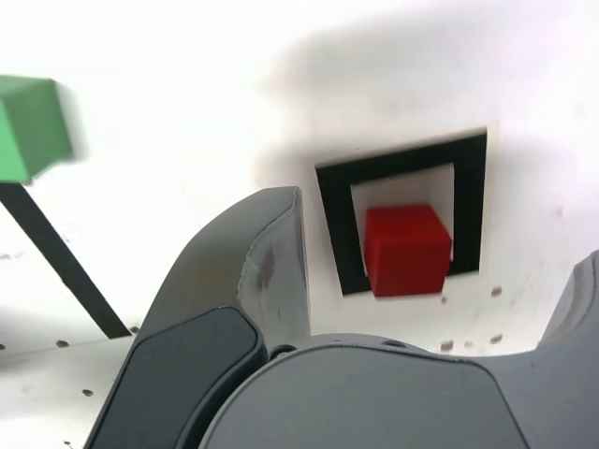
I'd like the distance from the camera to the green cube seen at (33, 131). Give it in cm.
16.9 cm
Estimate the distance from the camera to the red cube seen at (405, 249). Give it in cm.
20.2 cm
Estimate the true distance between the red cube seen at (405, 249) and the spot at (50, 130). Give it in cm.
19.5 cm
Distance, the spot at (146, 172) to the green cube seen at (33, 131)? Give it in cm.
5.7 cm
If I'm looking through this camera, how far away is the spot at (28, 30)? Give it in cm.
17.1 cm
